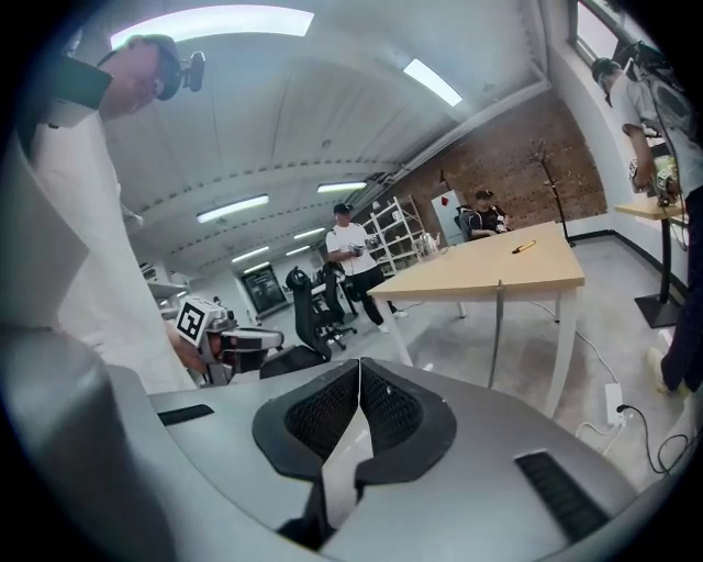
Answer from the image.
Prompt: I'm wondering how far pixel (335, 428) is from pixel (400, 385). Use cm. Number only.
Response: 4.5

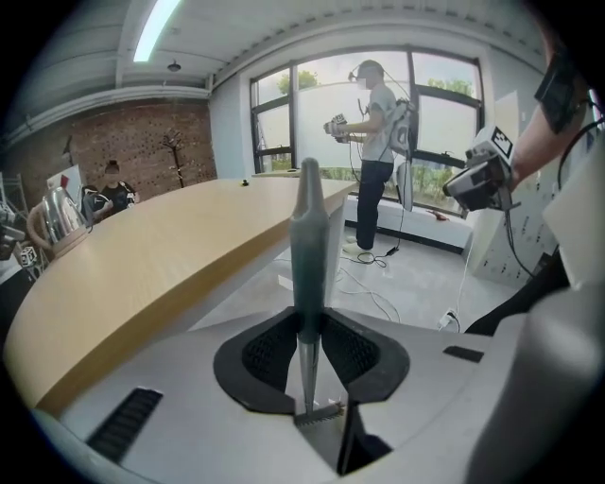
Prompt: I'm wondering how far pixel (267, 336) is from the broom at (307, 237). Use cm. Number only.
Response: 5.8

